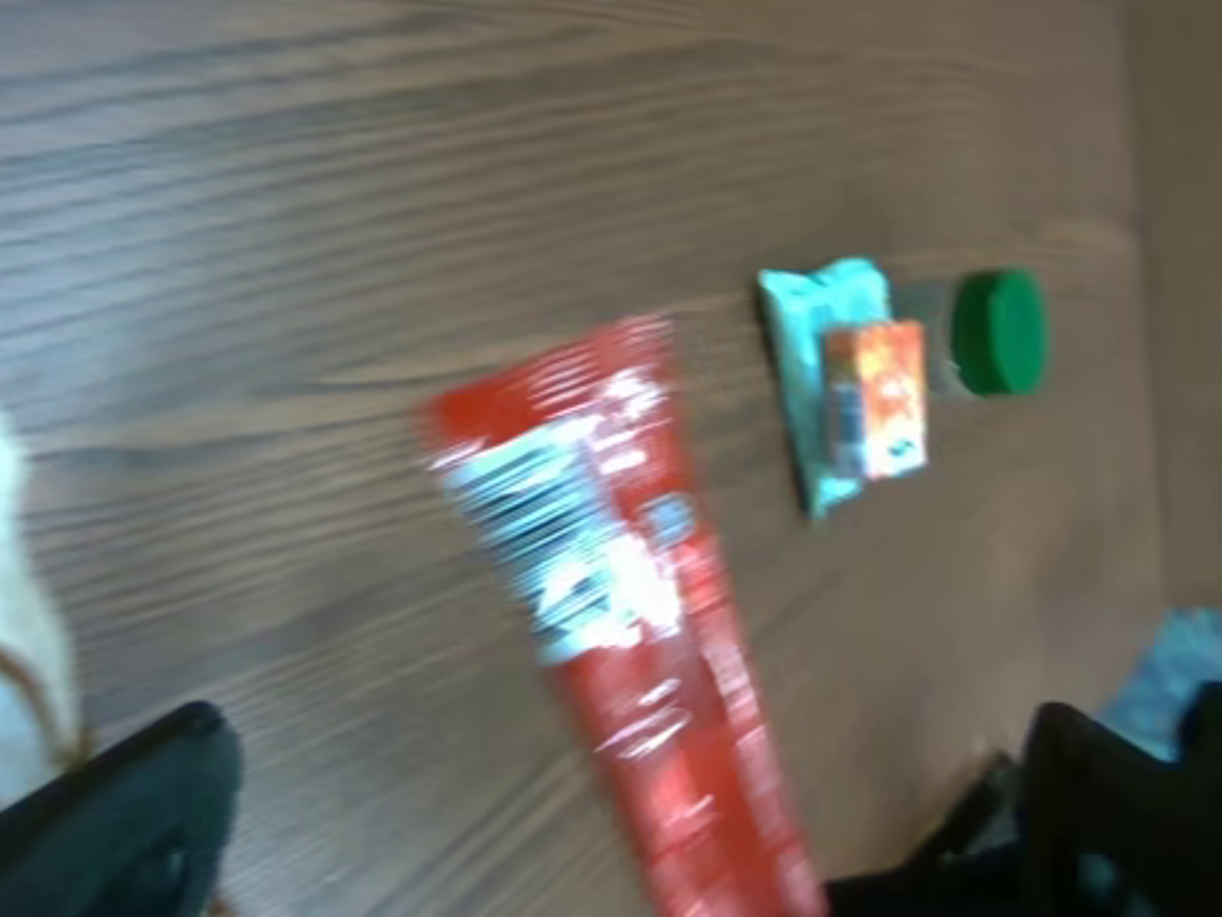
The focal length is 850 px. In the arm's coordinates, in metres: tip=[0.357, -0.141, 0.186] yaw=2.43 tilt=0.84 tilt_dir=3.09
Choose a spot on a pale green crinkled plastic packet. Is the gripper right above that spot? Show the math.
Pale green crinkled plastic packet: pixel (834, 299)
Where the gripper would land: (152, 569)
Offset right in the picture ≈ 0.301 m
Offset up in the picture ≈ 0.116 m
Picture right, in the arm's axes = (cos(yaw), sin(yaw)) = (cos(2.43), sin(2.43)) = (-0.757, 0.653)
Picture up, in the arm's axes = (-sin(yaw), cos(yaw)) = (-0.653, -0.757)
Move = offset right × picture right + offset up × picture up = 0.301 × (-0.757, 0.653) + 0.116 × (-0.653, -0.757) = (-0.304, 0.109) m
Target = tip + move = (0.357, -0.141) + (-0.304, 0.109) = (0.053, -0.032) m
Distance to move = √((-0.304)² + 0.109²) = 0.323 m
Lined up (within 0.02 m)? 0.323 ≥ 0.02, so no
